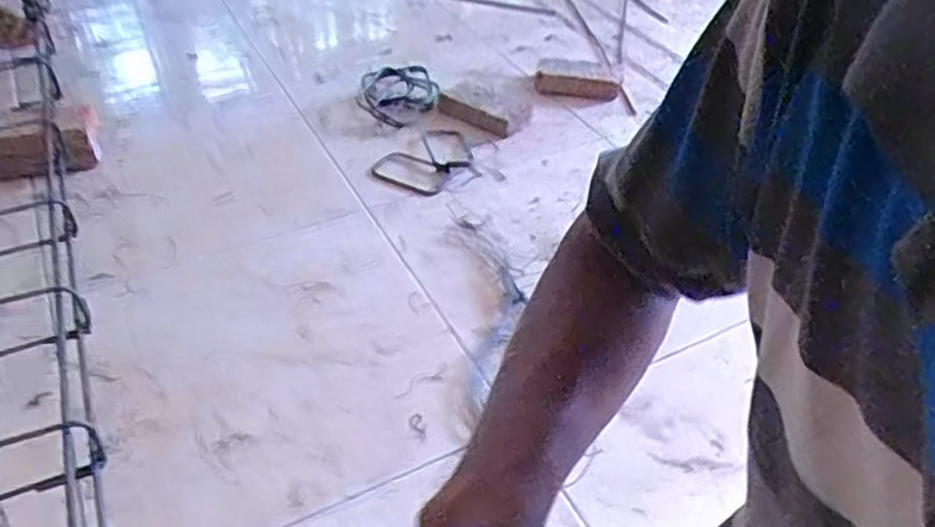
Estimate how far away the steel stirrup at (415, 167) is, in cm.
137.9
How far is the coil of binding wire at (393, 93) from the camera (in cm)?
155.2
